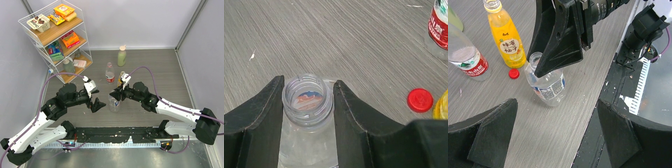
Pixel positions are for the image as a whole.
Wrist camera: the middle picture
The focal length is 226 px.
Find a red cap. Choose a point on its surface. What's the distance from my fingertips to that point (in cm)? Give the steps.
Where the fingertips would meet: pixel (308, 84), depth ~ 14.9 cm
Red cap: pixel (420, 100), depth ~ 29.3 cm
Ahead = object depth - fingertip depth = 29.3 - 14.9 = 14.4 cm
Right of the fingertips ~ 14.3 cm
Down from the fingertips ~ 4.0 cm
Total distance = sqrt(ahead**2 + right**2 + down**2) = sqrt(14.4**2 + 14.3**2 + 4.0**2) = 20.7 cm
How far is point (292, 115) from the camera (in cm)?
13.6
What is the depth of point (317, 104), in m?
0.139
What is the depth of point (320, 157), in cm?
14.5
